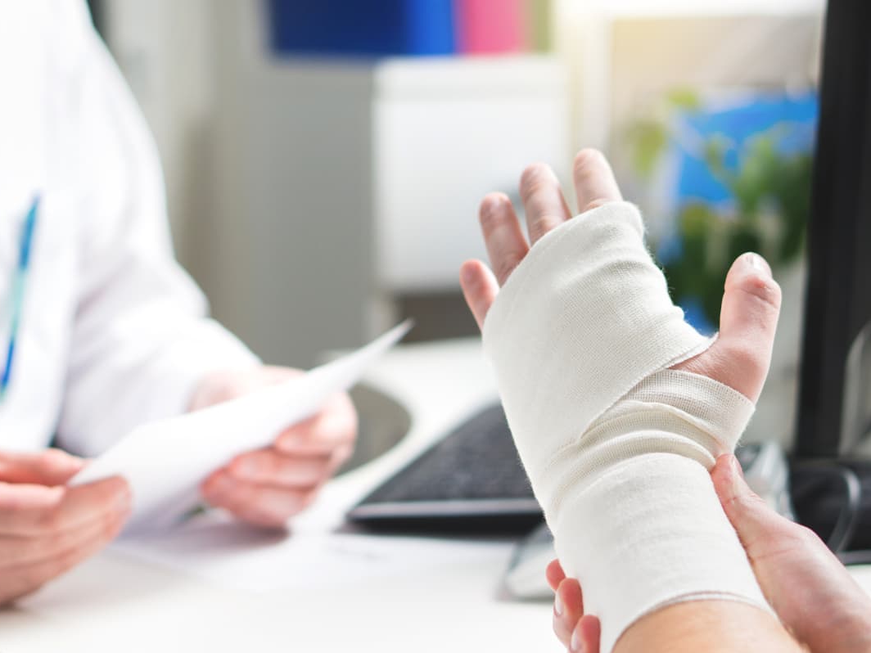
Of the bandage wrap and the black keyboard at (x=457, y=486), the more distant from the viewpoint is the black keyboard.
Of the pair the surface at (x=94, y=475) and the pen in pocket at (x=17, y=294), the one farther out is the pen in pocket at (x=17, y=294).
The surface at (x=152, y=335) has a depth from the camera of 120 centimeters.
The surface at (x=122, y=229) sits 125 centimeters from the camera.
The distance between the camera and the surface at (x=665, y=452) comes out to 73 centimeters.
The straight-line distance between the bandage wrap at (x=616, y=423) and the black keyboard at (x=457, y=486) is 31 centimeters.
The Euclidean distance from the pen in pocket at (x=17, y=294) to the surface at (x=665, y=452) measures 57 centimeters.
